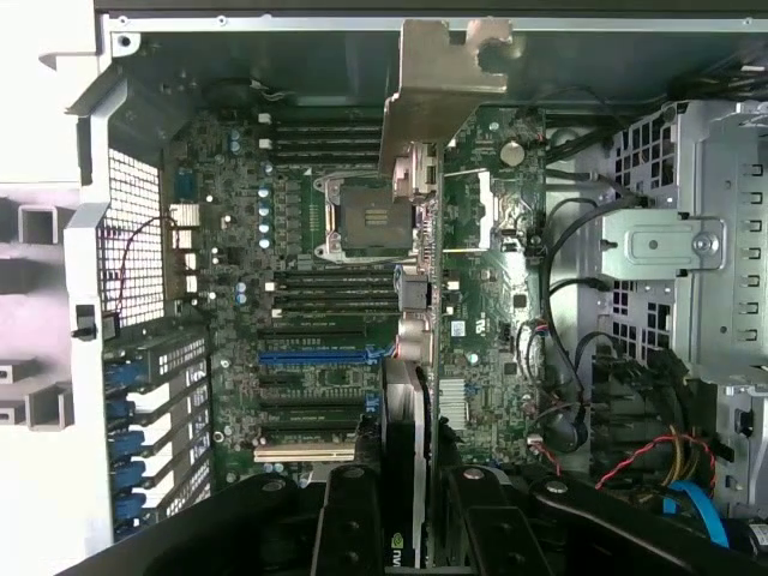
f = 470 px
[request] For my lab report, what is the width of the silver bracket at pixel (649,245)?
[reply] approx. 4.7 centimetres
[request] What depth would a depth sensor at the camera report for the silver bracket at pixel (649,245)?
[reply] approx. 32.0 centimetres
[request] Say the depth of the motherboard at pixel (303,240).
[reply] approx. 39.4 centimetres
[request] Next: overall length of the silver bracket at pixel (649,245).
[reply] approx. 8.4 centimetres
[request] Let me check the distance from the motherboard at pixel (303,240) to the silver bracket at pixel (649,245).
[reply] approx. 26.0 centimetres
